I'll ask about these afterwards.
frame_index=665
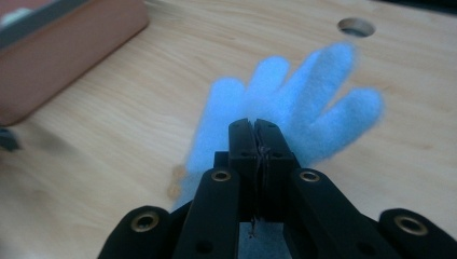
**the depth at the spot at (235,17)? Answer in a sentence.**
The spot at (235,17) sits about 14.3 in away.

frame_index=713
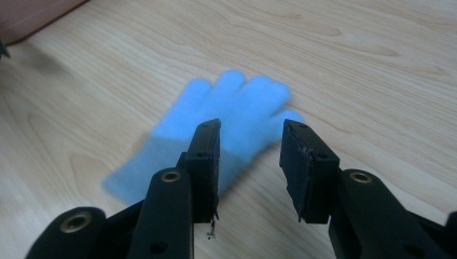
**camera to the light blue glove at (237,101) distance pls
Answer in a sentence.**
It's 6.6 in away.

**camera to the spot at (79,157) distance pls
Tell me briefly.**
About 6.4 in from the camera.

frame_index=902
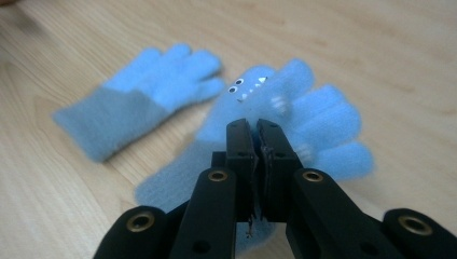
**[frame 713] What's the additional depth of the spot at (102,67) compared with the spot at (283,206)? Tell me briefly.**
Estimated 2.6 in.

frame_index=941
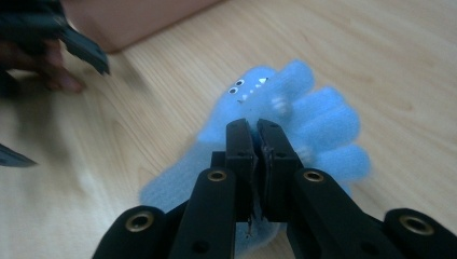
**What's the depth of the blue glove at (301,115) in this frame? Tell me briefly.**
Around 5.1 in.

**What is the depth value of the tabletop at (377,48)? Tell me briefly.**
Somewhere near 9.9 in.

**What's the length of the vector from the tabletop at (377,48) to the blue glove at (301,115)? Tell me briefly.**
Just about 7.5 in.

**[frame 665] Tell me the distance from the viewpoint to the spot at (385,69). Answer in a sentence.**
It's roughly 11.1 in from the lens.

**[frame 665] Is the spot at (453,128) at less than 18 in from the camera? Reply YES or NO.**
YES

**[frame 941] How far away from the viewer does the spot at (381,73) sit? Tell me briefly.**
9.1 in.

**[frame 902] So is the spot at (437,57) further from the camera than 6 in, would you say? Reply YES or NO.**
YES

